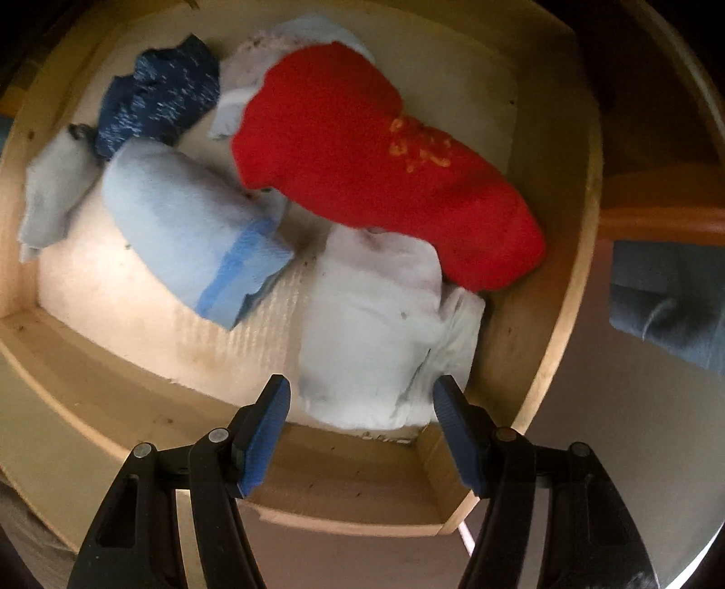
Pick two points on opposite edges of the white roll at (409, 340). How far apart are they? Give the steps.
Physical size ≈ 8.6 cm
Edge pixels: (304, 317), (474, 354)
Apparent size = √((474 − 304)² + (354 − 317)²) = 174 px
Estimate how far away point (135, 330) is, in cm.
13.8
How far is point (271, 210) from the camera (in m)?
0.127
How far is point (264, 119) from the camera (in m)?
0.077
